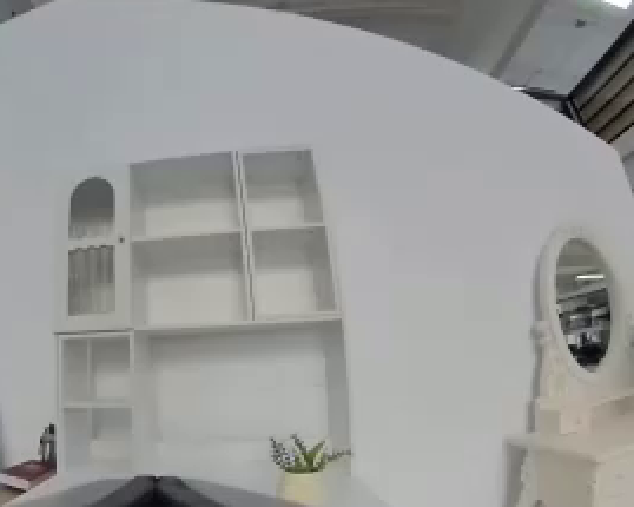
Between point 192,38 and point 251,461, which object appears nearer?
point 251,461

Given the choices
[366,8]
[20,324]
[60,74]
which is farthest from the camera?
[366,8]

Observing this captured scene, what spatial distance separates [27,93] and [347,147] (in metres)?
1.857

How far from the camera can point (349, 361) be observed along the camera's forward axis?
46.33 inches

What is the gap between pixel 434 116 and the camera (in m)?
1.829

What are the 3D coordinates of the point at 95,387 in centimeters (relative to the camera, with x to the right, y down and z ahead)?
(-88.7, 56.2, 119.8)

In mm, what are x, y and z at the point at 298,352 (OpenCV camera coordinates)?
(-61, 385, 1399)

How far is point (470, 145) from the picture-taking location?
181.2 centimetres

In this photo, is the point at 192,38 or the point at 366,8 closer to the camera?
the point at 192,38

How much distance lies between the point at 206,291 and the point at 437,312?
943 millimetres

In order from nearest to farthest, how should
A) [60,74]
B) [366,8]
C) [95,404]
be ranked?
[95,404] → [60,74] → [366,8]

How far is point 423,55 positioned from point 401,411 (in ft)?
5.785

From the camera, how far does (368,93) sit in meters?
1.811

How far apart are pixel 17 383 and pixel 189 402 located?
844mm

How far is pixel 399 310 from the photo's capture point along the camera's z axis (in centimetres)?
150.2

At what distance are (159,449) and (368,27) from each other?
218.57 inches

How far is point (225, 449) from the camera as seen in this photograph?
4.033 ft

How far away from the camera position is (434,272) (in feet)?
5.177

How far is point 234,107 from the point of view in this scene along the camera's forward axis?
1674 millimetres

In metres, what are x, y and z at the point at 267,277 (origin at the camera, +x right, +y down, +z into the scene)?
(-0.194, 0.093, 1.447)

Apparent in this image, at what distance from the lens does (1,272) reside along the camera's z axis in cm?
125.3

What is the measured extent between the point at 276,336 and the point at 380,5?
5450 mm

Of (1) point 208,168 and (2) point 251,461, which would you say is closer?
(2) point 251,461
